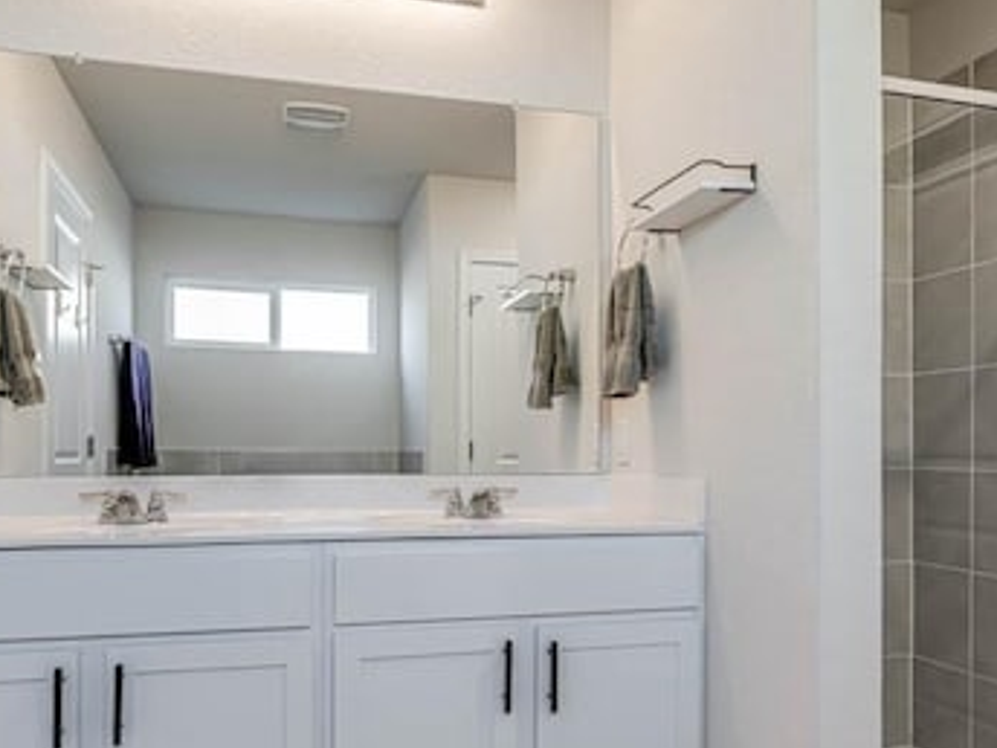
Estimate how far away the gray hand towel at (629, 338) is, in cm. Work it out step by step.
Opposite edges: (632, 263), (628, 396)
True span: about 33.6 cm
Span in pixels = sqrt((632 - 628)^2 + (396 - 263)^2) = 133 px
Focal length: about 890 px
Depth = focal length * true span / span in pixels = 890 * 33.6 / 133 = 224.8 cm
